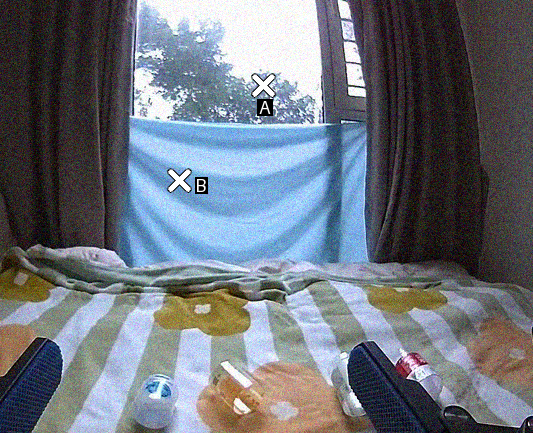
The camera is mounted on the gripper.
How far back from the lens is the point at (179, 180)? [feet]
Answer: 5
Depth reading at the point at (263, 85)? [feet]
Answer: 5
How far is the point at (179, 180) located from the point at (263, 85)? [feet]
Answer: 2
